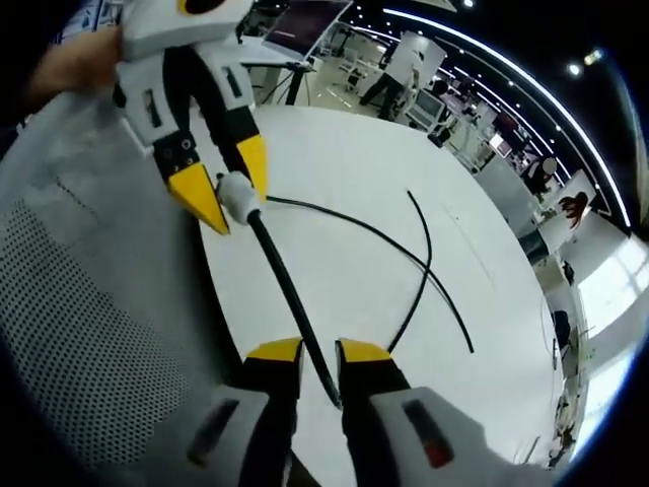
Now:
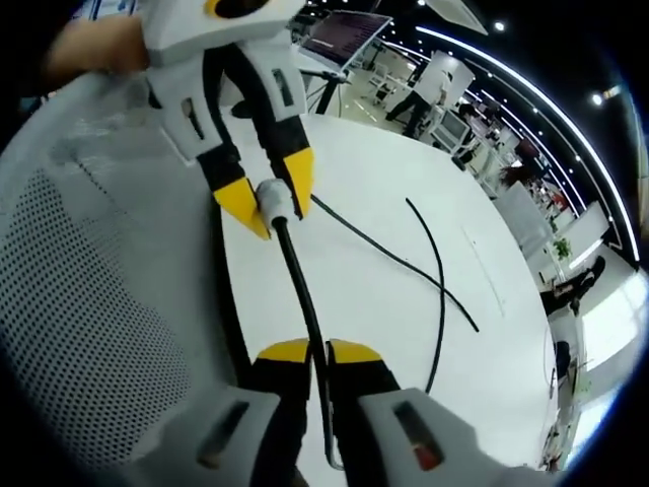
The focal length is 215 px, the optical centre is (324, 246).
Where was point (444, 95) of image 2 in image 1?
[417, 75]
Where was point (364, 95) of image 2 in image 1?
[336, 82]
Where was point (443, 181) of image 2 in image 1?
[422, 161]
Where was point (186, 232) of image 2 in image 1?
[165, 239]
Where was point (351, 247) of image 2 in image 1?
[330, 233]
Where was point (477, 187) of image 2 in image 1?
[457, 164]
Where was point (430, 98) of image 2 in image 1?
[402, 79]
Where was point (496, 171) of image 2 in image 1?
[475, 146]
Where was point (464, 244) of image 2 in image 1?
[447, 219]
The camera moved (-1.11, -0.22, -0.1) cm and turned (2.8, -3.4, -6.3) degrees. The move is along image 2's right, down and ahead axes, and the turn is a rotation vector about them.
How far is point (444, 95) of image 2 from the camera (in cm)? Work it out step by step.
Match in image 1: (417, 75)
Lens distortion: too large to triangulate
Depth: about 249.7 cm
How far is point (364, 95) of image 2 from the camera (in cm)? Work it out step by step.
Match in image 1: (336, 82)
Lens distortion: too large to triangulate
Depth: about 395.4 cm
